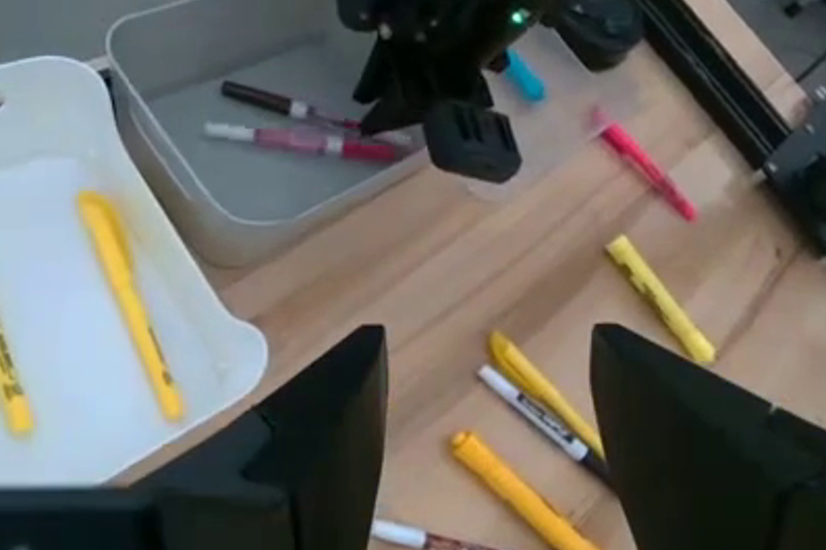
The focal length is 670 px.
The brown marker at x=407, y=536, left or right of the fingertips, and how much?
left by 25 mm

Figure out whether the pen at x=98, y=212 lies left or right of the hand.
left

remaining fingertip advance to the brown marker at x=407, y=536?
approximately 201 mm

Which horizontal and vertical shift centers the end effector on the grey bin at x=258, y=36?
left by 128 mm, up by 32 mm

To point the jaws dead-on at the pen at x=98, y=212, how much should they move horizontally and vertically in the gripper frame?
left by 198 mm, down by 56 mm

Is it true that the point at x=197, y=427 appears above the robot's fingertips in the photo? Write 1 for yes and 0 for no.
0

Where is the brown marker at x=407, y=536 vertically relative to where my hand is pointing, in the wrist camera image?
down by 228 mm

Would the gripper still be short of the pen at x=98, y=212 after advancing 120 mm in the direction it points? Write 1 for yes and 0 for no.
1

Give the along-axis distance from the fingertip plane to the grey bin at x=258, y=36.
approximately 371 mm

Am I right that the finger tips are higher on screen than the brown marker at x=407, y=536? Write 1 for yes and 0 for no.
1

